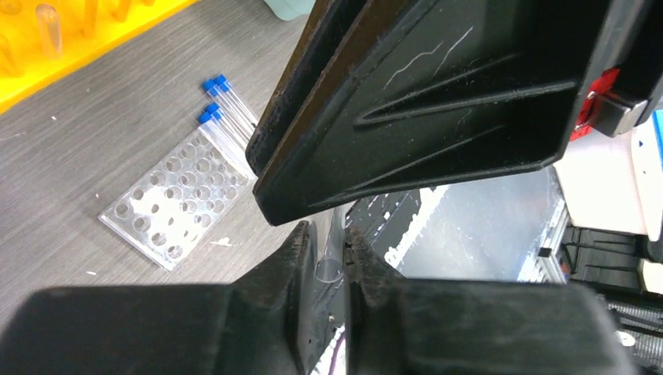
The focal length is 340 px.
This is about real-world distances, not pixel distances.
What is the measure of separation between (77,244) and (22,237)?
3.7cm

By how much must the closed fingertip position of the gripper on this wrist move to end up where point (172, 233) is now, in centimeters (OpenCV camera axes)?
(-15.6, 2.7, 18.8)

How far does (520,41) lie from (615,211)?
3.569 feet

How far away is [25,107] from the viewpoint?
10.82 inches

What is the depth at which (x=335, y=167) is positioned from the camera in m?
0.086

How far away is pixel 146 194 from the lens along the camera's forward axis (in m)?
0.324

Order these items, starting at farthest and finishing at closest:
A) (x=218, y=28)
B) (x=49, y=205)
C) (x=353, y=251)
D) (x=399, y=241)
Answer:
1. (x=399, y=241)
2. (x=218, y=28)
3. (x=49, y=205)
4. (x=353, y=251)

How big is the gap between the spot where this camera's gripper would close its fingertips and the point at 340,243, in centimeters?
2.7

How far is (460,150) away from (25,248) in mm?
342

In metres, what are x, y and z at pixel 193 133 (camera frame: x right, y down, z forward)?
(-0.144, -0.059, 0.352)

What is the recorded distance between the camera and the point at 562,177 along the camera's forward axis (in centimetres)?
92.0

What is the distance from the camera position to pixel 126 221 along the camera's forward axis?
314 mm

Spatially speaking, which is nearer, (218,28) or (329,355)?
(218,28)

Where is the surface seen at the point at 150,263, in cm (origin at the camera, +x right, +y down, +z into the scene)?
(-17.6, 7.2, 32.8)

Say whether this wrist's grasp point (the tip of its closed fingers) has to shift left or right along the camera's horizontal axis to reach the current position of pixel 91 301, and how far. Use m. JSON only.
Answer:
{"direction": "left", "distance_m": 0.021}

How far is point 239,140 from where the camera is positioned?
1.243 ft

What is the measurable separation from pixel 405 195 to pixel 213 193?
12.22 inches

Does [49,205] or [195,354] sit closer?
[195,354]

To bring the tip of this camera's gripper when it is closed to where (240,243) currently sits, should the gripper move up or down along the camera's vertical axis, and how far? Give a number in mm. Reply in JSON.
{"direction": "down", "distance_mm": 43}

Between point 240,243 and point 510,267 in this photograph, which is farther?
point 510,267

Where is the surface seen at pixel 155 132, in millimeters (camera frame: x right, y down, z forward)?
(-174, -57, 333)

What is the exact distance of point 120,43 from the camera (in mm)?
315

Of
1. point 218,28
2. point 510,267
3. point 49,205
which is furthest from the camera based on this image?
point 510,267

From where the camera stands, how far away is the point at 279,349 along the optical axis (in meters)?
0.063

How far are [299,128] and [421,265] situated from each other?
53.4 centimetres

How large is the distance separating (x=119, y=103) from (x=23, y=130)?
74 millimetres

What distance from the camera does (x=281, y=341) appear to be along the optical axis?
0.065 m
